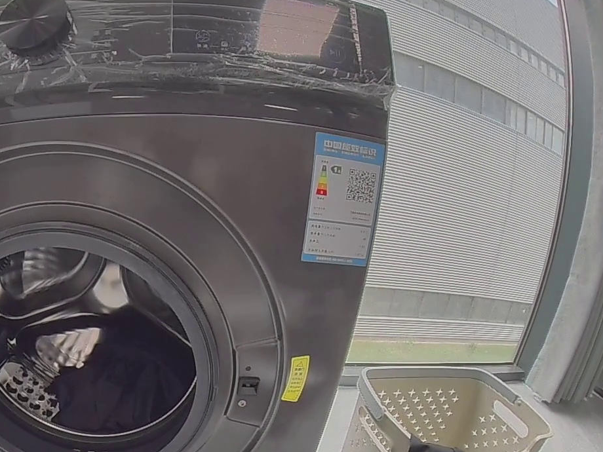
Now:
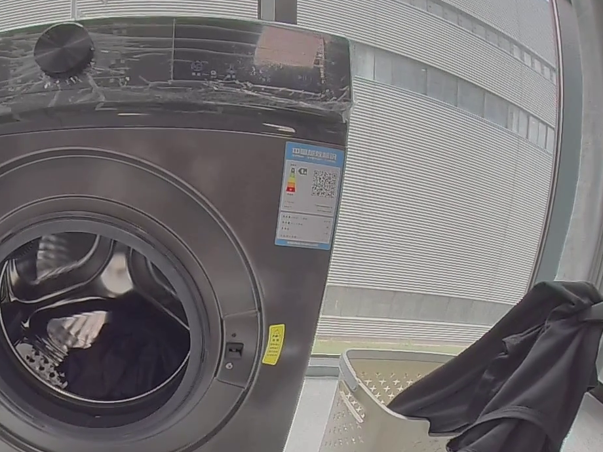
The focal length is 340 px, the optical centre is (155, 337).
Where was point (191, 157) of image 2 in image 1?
[196, 151]
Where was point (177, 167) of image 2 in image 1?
[179, 164]
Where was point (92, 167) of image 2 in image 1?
[73, 166]
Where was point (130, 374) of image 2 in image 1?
[126, 402]
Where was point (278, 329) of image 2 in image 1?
[302, 361]
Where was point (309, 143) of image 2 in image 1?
[343, 135]
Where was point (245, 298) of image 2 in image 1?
[262, 323]
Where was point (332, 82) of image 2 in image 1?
[370, 60]
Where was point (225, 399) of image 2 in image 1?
[236, 438]
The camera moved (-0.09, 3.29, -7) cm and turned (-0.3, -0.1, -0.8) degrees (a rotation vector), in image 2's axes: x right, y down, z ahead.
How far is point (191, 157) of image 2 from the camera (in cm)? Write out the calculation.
In image 1: (196, 151)
Lens distortion: too large to triangulate
Estimated depth ≈ 31.8 cm
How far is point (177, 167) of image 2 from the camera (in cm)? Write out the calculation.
In image 1: (179, 164)
Lens distortion: too large to triangulate
Estimated depth ≈ 32.4 cm
